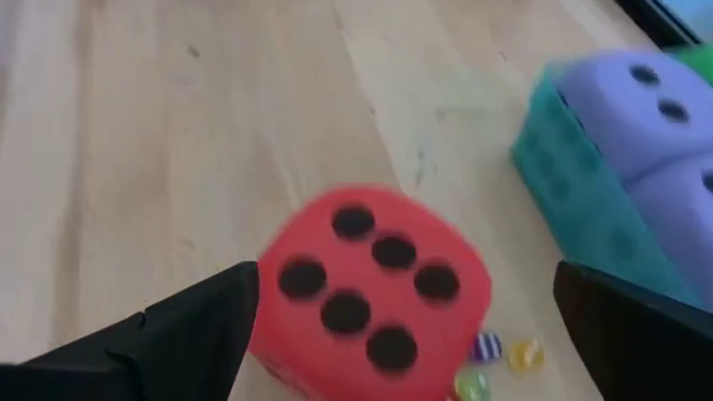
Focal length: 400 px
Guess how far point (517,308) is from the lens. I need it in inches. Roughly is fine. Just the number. 9
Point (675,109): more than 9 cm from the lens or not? Yes
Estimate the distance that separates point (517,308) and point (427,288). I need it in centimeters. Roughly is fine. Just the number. 11
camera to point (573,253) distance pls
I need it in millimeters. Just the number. 234
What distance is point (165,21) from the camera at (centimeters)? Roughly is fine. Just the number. 32
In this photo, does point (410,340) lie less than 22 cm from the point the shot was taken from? Yes
